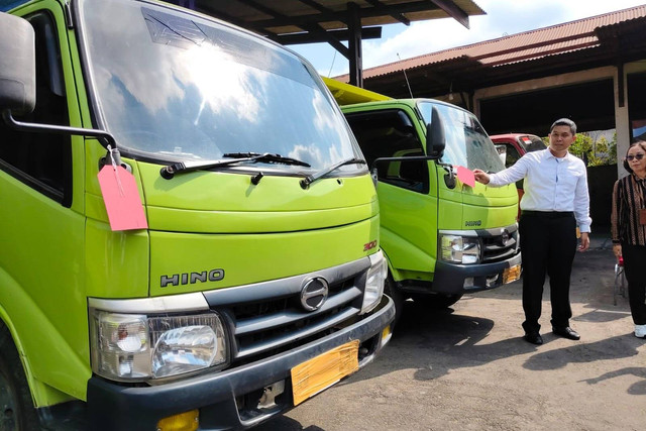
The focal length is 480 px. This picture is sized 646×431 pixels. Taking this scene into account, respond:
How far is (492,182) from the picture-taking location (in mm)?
4098

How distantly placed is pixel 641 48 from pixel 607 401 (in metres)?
8.60

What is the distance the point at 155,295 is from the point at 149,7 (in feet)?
4.58

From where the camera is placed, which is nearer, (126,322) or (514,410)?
(126,322)

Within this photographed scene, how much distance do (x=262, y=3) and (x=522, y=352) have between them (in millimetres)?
6107

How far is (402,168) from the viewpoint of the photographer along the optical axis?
13.7 feet

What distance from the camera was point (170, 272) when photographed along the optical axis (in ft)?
5.44

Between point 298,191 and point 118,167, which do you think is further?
point 298,191

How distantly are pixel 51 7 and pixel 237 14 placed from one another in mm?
6314

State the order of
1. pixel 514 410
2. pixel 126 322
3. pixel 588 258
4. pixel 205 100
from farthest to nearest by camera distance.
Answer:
1. pixel 588 258
2. pixel 514 410
3. pixel 205 100
4. pixel 126 322

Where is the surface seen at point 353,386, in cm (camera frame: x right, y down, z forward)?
(22, 122, 341)

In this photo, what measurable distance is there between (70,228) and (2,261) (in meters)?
0.52

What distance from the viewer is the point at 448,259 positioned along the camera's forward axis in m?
3.86

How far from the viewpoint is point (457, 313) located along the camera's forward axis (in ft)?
17.3

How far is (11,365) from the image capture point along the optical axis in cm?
190

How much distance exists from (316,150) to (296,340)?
3.38 feet

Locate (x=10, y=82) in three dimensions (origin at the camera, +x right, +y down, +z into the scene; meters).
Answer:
(-0.99, -0.42, 1.51)

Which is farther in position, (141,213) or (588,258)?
(588,258)

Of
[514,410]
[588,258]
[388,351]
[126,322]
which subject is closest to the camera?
[126,322]

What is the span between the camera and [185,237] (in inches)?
66.7

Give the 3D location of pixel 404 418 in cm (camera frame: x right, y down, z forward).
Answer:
(50, 125, 292)

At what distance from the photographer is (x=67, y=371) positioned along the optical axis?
5.49 ft

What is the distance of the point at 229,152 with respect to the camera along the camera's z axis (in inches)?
80.6
